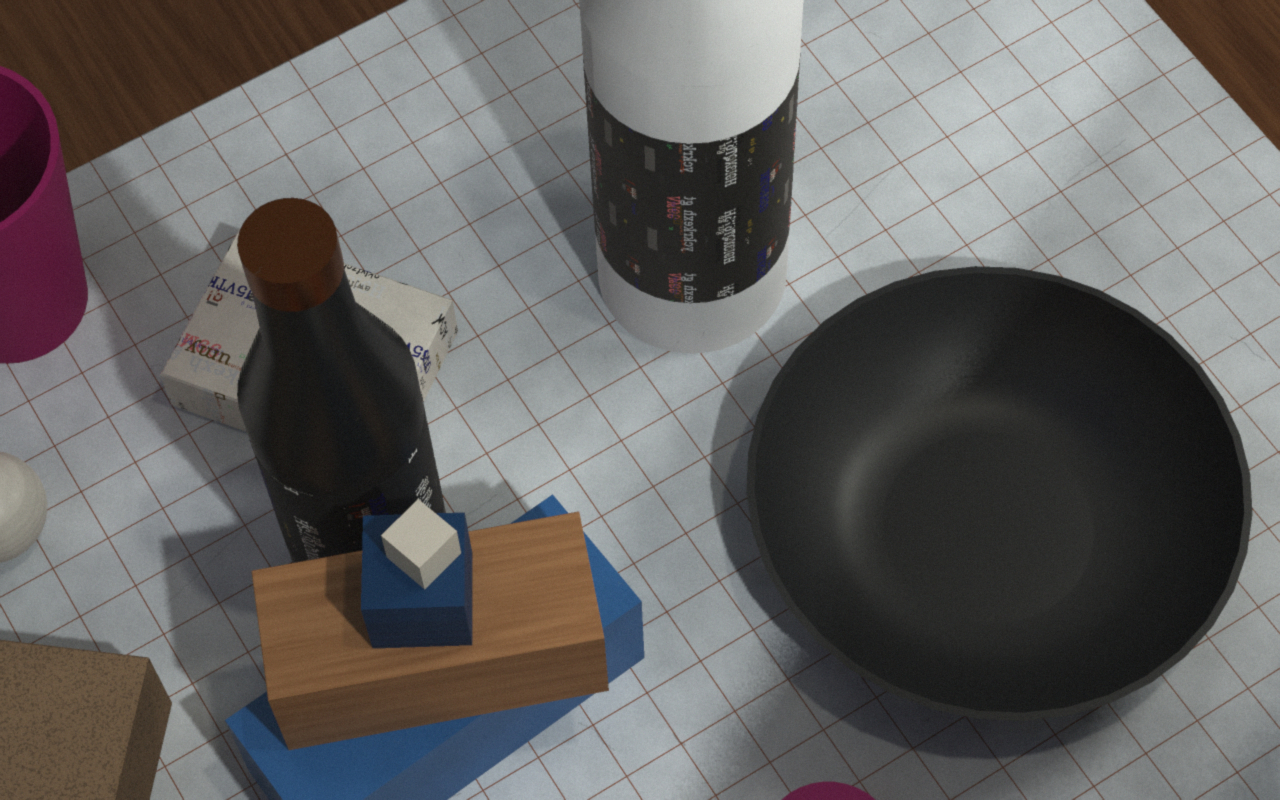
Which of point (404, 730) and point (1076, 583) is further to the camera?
point (1076, 583)

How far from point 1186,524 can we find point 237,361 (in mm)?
364

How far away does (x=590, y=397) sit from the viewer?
3.268 ft

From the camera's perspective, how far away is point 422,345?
97.8cm

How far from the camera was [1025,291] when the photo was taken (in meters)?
0.97

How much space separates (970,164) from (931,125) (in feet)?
0.08

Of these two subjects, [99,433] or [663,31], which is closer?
[663,31]

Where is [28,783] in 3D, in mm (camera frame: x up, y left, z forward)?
(-132, 211, 878)

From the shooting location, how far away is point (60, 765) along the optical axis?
881 millimetres

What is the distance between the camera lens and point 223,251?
1.03 metres

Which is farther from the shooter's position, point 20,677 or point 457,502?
point 457,502

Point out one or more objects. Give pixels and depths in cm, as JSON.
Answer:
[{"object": "bowl", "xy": [999, 493], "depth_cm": 96.9}, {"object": "block", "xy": [411, 604], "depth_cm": 81.0}]

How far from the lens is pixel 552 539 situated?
0.86 metres

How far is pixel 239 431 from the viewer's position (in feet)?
3.26

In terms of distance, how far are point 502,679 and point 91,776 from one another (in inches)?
5.90

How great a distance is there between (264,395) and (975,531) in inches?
11.44

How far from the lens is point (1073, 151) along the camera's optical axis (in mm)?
1045

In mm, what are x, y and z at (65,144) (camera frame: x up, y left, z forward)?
(199, 448, 1982)
